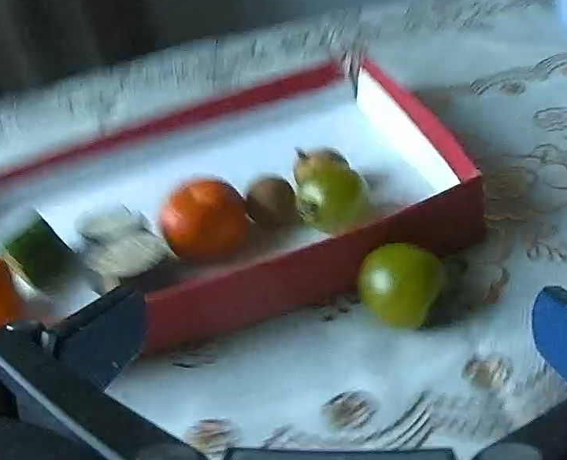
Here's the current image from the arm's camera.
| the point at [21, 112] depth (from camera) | 573mm |
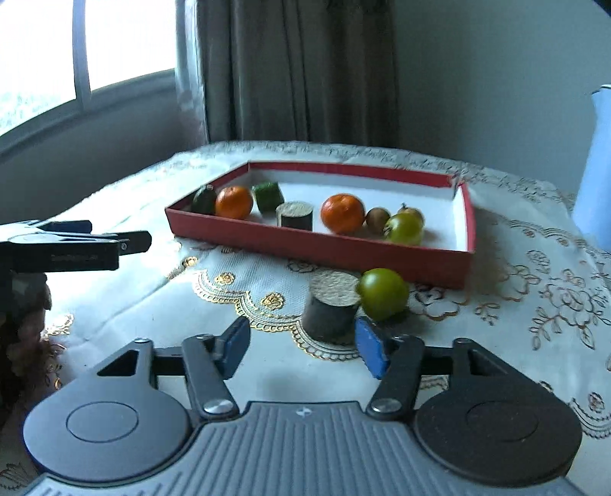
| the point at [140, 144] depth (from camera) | 830mm |
